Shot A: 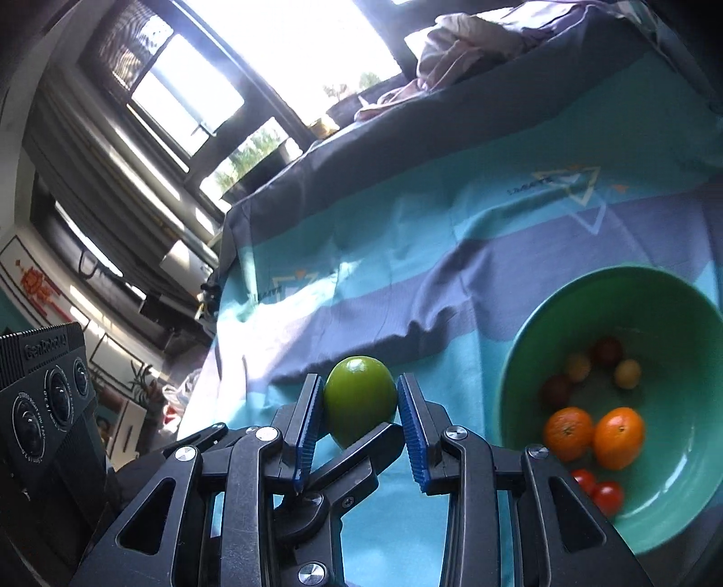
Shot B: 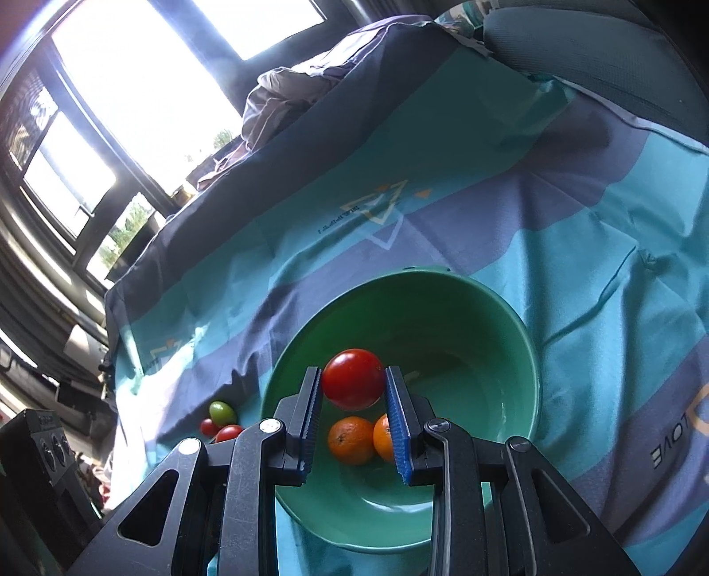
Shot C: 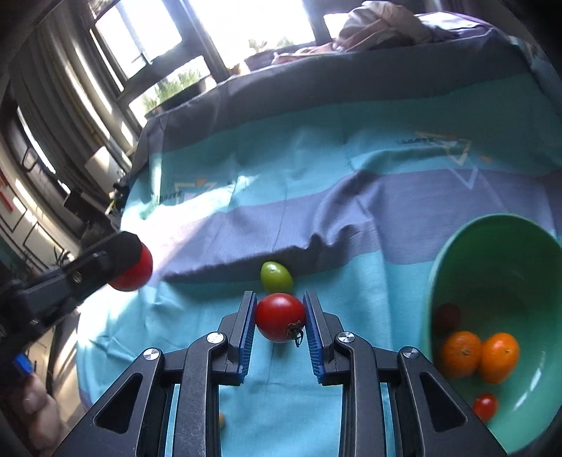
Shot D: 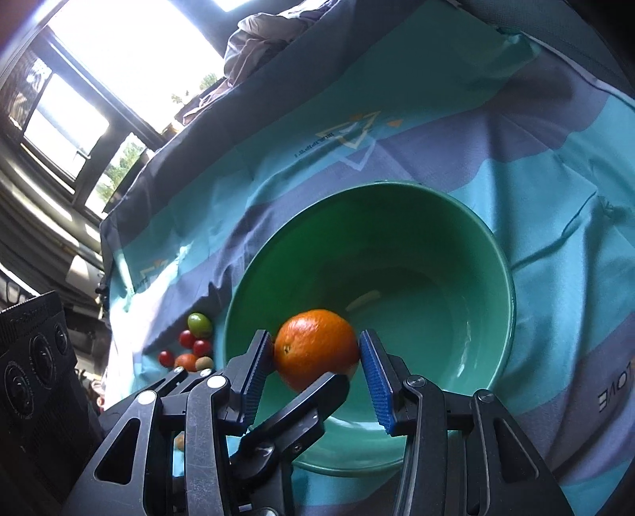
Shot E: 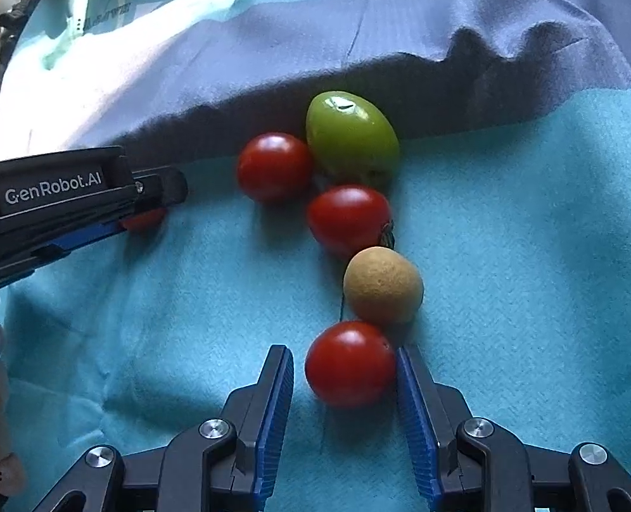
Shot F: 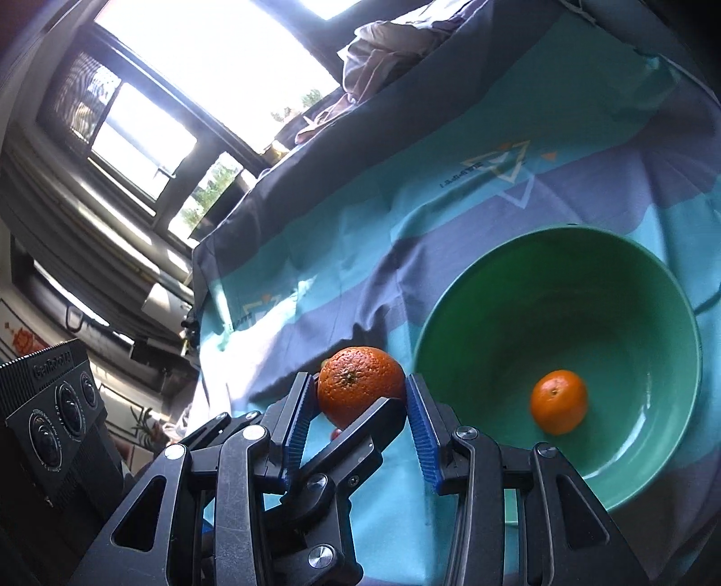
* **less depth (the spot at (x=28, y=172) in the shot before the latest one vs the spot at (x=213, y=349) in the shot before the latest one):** the spot at (x=28, y=172) in the shot before the latest one
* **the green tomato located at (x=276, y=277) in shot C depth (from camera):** 0.235 metres
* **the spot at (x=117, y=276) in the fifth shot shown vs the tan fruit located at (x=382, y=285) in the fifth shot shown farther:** the spot at (x=117, y=276) in the fifth shot shown
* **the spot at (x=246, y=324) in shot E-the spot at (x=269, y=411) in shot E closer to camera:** the spot at (x=269, y=411) in shot E
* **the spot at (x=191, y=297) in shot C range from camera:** 0.284 metres
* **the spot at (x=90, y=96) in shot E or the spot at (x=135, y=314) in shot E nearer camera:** the spot at (x=135, y=314) in shot E
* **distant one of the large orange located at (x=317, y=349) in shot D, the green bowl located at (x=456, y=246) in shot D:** the green bowl
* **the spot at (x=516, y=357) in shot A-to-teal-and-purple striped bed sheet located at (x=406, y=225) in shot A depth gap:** 0.307 metres
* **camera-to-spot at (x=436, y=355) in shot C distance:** 0.133 metres
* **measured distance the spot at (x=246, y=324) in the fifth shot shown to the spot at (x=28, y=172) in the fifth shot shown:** 0.097 metres
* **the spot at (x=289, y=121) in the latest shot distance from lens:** 1.083 metres
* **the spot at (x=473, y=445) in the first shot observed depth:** 0.071 metres
